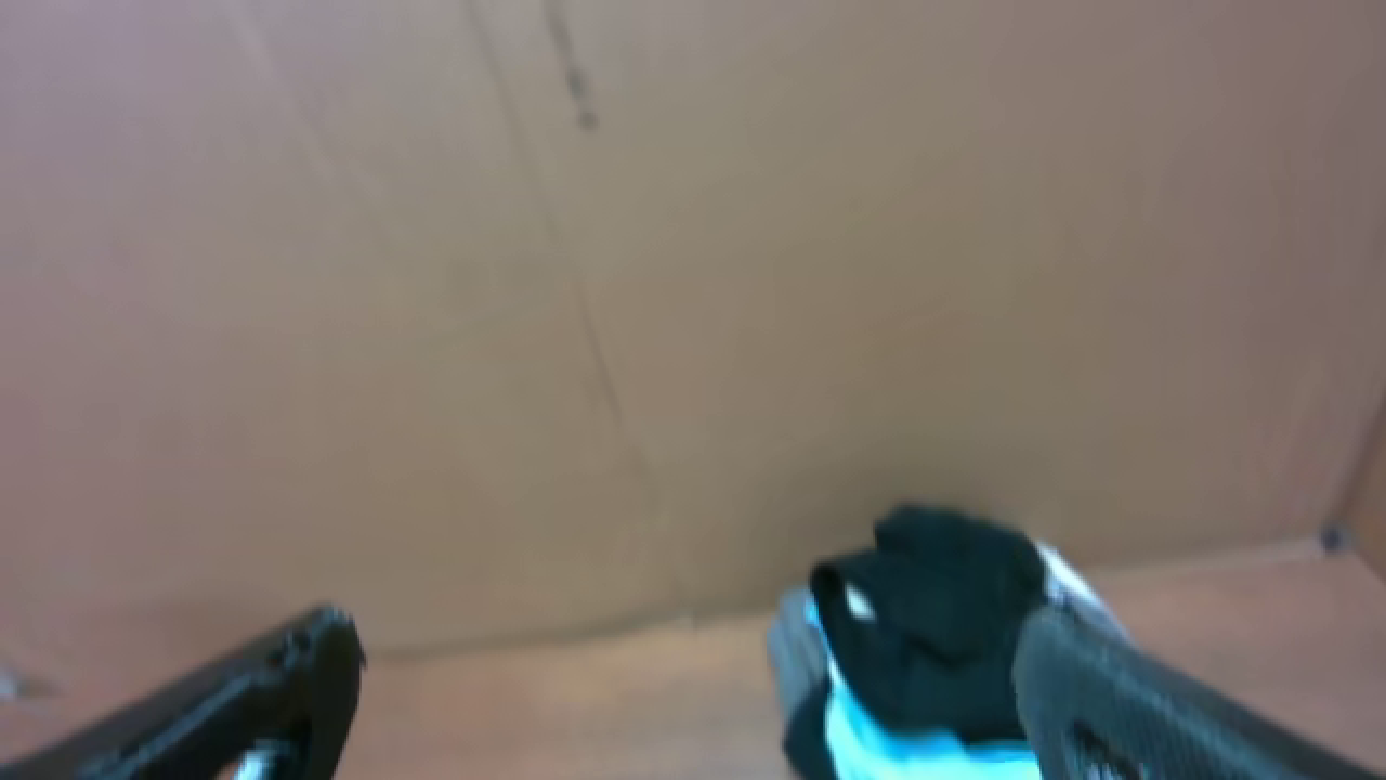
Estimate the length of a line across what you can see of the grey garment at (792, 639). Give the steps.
Actual size ≈ 10.0 cm
Edge pixels: (782, 596), (806, 697)
Size in the image = √((806 - 782)² + (697 - 596)²) = 104 px
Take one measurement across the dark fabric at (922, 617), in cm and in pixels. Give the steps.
Actual size ≈ 18.0 cm
Edge pixels: (906, 730), (938, 510)
Size in the image = √((938 - 906)² + (730 - 510)²) = 222 px
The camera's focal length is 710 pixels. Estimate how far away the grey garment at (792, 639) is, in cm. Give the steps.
Distance = focal length · actual size / size in the image = 710 · 10.0 / 104 = 68.3 cm
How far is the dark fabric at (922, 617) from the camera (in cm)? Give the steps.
Distance = focal length · actual size / size in the image = 710 · 18.0 / 222 = 57.6 cm
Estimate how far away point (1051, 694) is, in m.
0.086
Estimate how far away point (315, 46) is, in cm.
46.0
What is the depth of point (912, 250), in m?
0.542
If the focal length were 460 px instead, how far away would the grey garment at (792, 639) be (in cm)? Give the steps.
Distance = focal length · actual size / size in the image = 460 · 10.0 / 104 = 44.2 cm
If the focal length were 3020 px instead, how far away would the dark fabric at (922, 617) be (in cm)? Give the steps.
Distance = focal length · actual size / size in the image = 3020 · 18.0 / 222 = 244.9 cm
